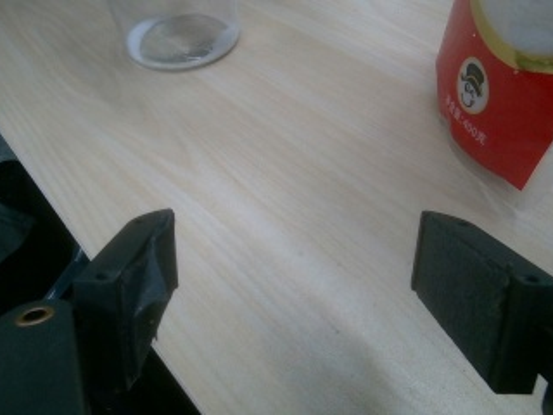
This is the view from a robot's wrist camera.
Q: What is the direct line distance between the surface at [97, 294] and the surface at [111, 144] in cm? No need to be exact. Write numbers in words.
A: fifteen centimetres
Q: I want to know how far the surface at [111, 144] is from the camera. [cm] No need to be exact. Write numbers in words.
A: twenty centimetres
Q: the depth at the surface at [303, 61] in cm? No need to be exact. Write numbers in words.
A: twenty-four centimetres
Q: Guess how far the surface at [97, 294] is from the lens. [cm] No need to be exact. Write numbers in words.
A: six centimetres
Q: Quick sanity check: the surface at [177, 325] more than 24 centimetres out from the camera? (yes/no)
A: no
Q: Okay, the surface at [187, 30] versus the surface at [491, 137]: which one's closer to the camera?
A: the surface at [491, 137]
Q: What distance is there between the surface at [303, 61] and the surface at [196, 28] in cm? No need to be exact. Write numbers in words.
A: seven centimetres
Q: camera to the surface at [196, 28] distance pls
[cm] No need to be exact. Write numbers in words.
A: twenty-three centimetres
